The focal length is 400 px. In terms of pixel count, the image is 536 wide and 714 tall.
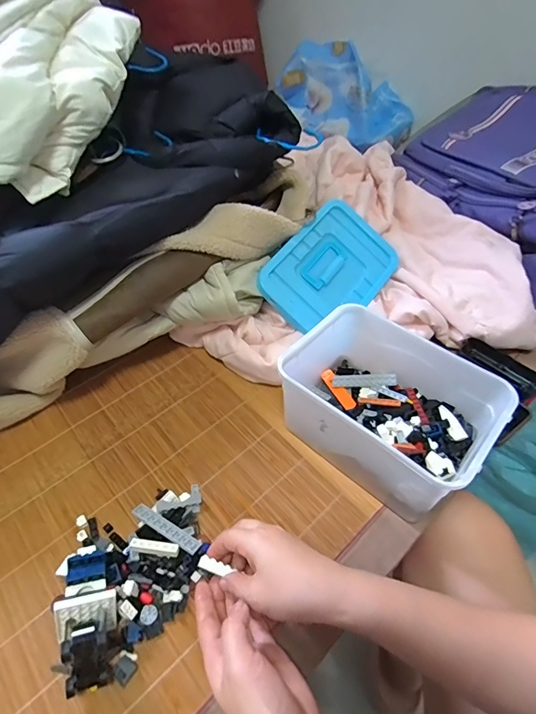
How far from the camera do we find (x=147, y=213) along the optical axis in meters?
0.459

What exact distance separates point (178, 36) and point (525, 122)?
33.25 inches

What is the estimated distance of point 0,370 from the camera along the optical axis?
47.8 cm

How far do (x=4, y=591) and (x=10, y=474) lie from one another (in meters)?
0.129

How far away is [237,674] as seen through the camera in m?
0.274

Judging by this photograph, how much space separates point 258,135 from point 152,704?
26.93 inches

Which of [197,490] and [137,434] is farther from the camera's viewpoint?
[137,434]

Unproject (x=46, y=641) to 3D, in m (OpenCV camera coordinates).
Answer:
(-0.199, 0.257, 0.358)

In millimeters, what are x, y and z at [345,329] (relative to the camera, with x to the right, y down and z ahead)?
(99, -35, 507)

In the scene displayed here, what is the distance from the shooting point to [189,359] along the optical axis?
581 mm

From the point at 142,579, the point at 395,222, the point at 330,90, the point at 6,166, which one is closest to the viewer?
the point at 142,579

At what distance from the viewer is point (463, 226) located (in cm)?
63.1

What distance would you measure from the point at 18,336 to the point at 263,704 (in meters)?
0.425

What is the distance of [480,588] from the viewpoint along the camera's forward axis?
403 millimetres

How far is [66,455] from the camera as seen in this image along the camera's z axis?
483mm

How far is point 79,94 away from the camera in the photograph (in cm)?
45.0

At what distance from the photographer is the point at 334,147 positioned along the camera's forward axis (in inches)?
27.63

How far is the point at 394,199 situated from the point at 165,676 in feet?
2.380

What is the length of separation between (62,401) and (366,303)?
45.0 centimetres

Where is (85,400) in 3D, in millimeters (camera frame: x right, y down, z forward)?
(-246, 59, 535)

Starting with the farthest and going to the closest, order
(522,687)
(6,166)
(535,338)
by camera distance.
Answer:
(535,338)
(6,166)
(522,687)

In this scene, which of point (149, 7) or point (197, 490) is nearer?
point (197, 490)

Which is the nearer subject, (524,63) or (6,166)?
(6,166)
